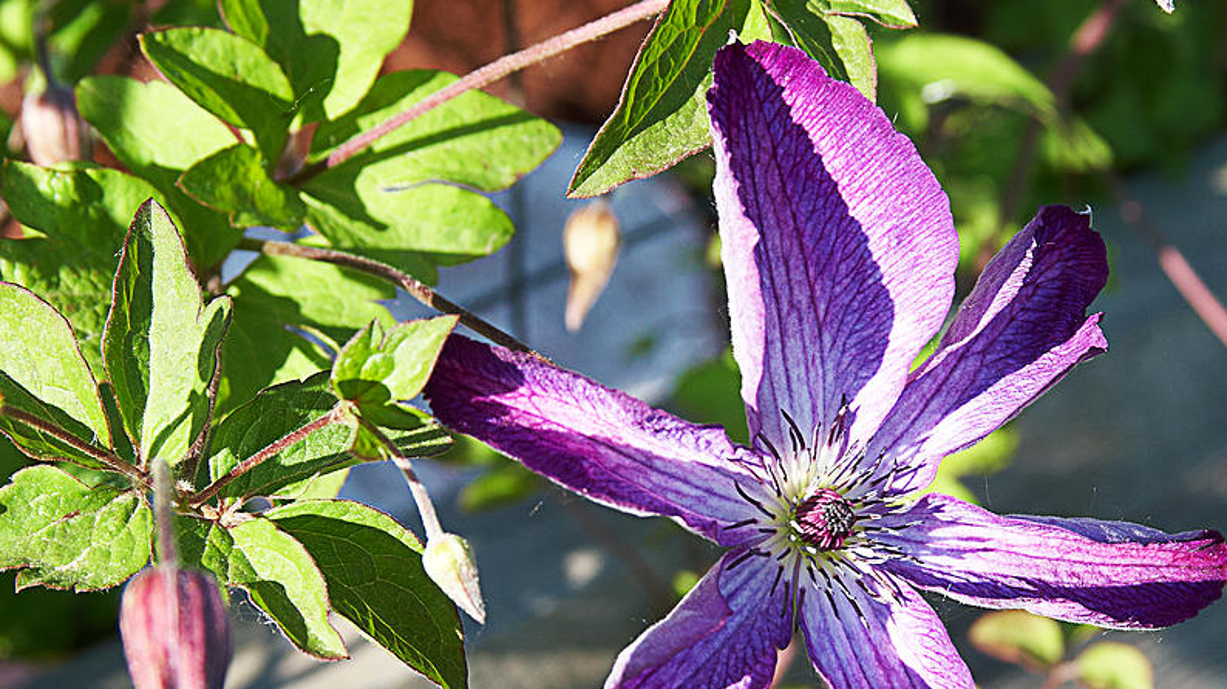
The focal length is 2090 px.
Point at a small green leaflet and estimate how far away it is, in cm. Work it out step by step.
Location: (161, 339)
Endpoints: (152, 200), (167, 459)
Apparent size = sqrt((167 - 152)**2 + (459 - 200)**2) = 259 px
Real size ~ 2.6 cm
Distance from the camera = focal length * real size / apparent size = 2090 * 2.6 / 259 = 21.0 cm
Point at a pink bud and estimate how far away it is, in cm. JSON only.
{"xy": [176, 668], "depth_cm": 19.6}
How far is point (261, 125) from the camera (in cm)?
22.7
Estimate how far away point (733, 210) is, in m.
0.20
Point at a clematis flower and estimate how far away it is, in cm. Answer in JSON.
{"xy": [835, 522], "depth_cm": 21.8}
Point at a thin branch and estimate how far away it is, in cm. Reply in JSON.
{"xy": [493, 74], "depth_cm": 22.1}
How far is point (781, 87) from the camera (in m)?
0.20
